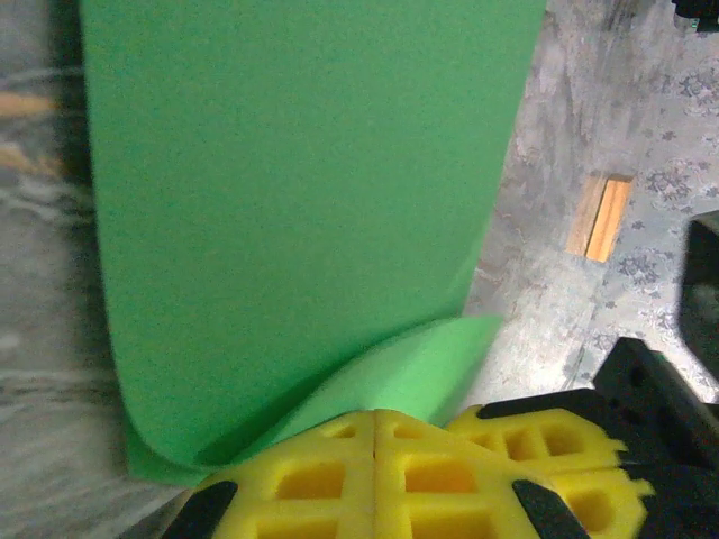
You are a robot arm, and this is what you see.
(1) I want to know how far the spot at (338,454) is from the camera. A rough figure will do.
Solution: 3 inches
(2) how far away is the spot at (554,313) from the camera in this shot
A rough figure will do.
Solution: 12 inches
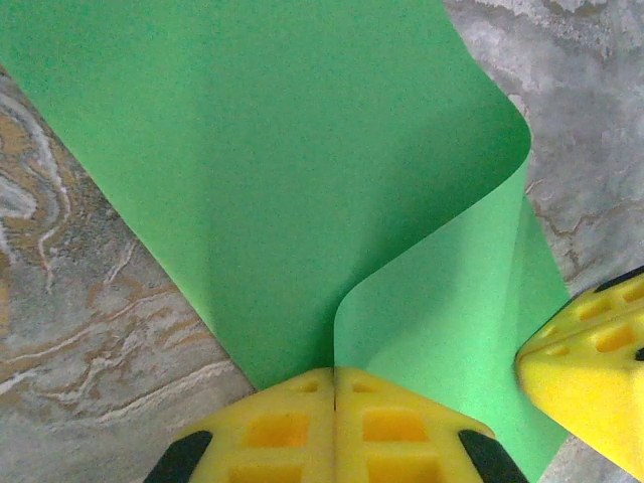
(3) I want to know how far the spot at (173,214) is from the camera. A rough figure will do.
Solution: 3 inches
(4) how far away is the spot at (609,266) from the camera in this shot
A rough figure will do.
Solution: 6 inches
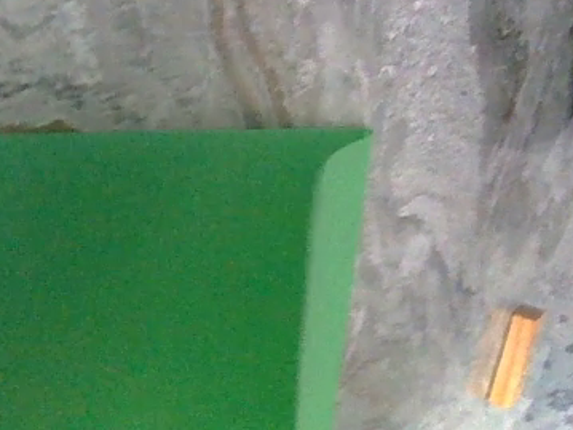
(5) I want to know how far the spot at (529,189) is from the camera. A rough figure will do.
Solution: 13 inches
(6) how far away is the spot at (409,318) from the camera in this shot
A rough figure will do.
Solution: 8 inches
